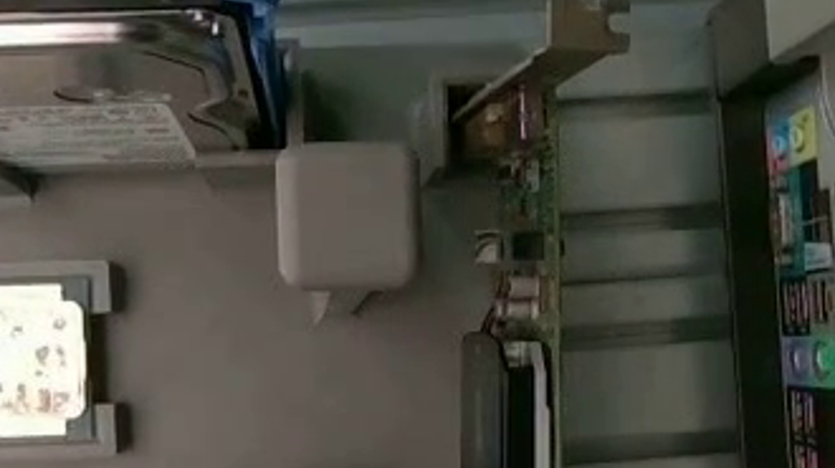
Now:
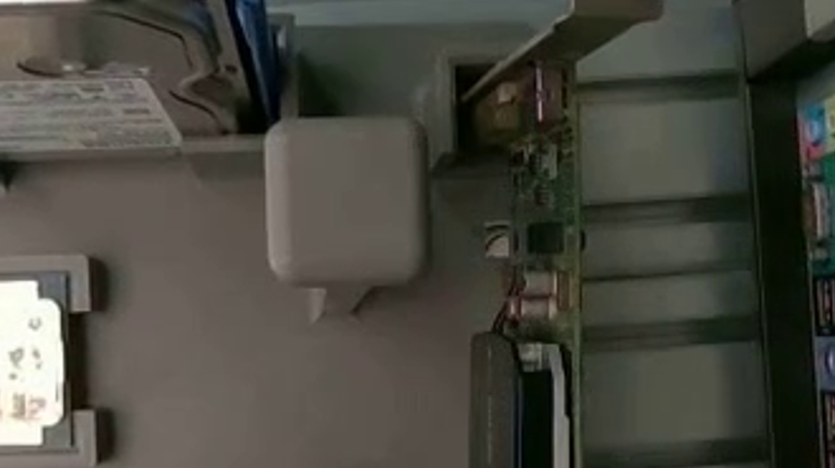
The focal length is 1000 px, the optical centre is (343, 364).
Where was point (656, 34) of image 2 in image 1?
[634, 55]
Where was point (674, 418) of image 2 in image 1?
[652, 412]
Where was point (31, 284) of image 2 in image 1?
[56, 287]
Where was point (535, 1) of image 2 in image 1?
[522, 25]
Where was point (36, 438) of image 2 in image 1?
[61, 430]
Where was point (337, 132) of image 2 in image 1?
[339, 157]
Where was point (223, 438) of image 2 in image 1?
[233, 430]
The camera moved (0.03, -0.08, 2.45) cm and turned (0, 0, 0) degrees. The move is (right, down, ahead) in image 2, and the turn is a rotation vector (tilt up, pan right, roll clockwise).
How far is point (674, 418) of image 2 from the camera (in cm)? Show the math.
Match in image 1: (652, 412)
Lens distortion: small
Without the rotation = (652, 412) rotated by (0, 0, 0) degrees = (652, 412)
Disparity in x = 652 - 674 = -22 px
Pixels from centre = 652 - 343 = 309 px
Depth = (focal length × move right - pixels from centre × move ahead) / disparity = (1000 × 0.03 - 309 × 2.45) / (-22) = (30 - 757.05) / (-22) = -727.05 / (-22) = 33.0 cm
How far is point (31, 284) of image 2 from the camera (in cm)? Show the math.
Match in image 1: (56, 287)
Lens distortion: small
Without the rotation = (56, 287) rotated by (0, 0, 0) degrees = (56, 287)
Disparity in x = 56 - 31 = 25 px
Pixels from centre = 56 - 343 = -287 px
Depth = (focal length × move right - pixels from centre × move ahead) / disparity = (1000 × 0.03 - (-287) × 2.45) / 25 = (30 - (-703.15)) / 25 = 733.15 / 25 = 29.3 cm
